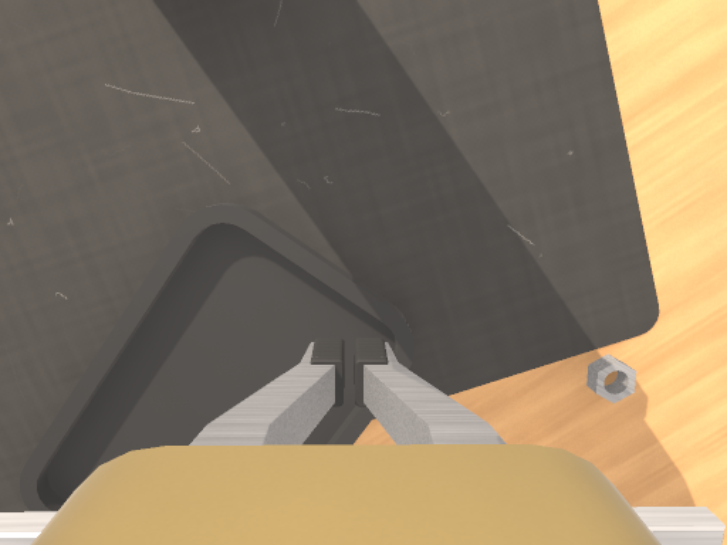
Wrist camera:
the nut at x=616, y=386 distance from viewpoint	0.214m
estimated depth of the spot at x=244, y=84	0.187m
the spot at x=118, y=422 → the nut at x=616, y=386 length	0.205m
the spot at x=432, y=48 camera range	0.188m
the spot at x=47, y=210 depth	0.193m
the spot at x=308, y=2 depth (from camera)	0.182m
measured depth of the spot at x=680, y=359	0.218m
